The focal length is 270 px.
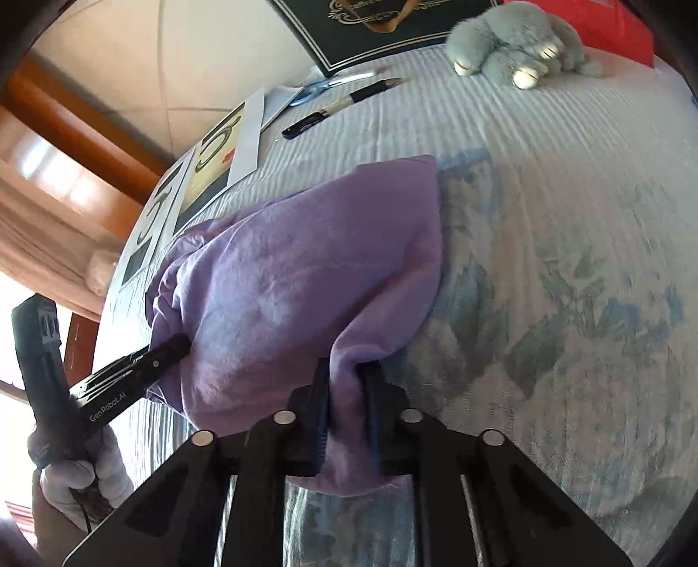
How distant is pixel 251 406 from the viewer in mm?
134

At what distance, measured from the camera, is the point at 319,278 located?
119mm

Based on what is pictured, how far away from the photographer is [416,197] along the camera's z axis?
12.3cm

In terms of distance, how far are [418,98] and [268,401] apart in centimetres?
26.3

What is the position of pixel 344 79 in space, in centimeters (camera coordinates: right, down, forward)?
(-0.3, -27.2, 25.5)

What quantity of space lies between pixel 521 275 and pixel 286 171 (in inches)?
8.32

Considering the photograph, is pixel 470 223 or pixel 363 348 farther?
pixel 470 223

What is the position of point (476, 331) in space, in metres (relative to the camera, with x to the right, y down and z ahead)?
(0.059, 0.016, 0.111)

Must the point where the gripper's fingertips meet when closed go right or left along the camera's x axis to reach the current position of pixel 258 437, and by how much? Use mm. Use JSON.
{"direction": "left", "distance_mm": 26}

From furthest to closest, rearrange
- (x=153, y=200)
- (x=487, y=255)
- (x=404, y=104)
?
(x=153, y=200), (x=404, y=104), (x=487, y=255)

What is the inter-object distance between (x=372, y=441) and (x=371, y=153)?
0.189 meters

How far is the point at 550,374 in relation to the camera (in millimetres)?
86

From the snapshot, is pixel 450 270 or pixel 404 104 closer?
pixel 450 270

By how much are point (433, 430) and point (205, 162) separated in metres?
0.481

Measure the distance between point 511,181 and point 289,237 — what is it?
13.0 cm

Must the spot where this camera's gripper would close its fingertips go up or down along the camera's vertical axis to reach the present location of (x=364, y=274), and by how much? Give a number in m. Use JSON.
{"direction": "up", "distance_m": 0.046}

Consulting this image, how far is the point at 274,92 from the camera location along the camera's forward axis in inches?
14.00

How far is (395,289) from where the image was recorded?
11.7 centimetres

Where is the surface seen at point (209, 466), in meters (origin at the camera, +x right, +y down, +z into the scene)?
(-0.036, 0.045, 0.053)

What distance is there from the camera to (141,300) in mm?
318

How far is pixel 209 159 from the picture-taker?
1.197 feet

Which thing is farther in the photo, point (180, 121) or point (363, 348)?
point (180, 121)

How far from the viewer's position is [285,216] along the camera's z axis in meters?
0.130

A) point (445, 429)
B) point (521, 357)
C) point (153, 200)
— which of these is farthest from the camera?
point (153, 200)

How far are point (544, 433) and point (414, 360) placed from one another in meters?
0.071

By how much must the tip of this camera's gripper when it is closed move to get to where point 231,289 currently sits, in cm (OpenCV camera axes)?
(-6.6, -4.0, 1.3)

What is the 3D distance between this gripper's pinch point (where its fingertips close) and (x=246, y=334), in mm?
56
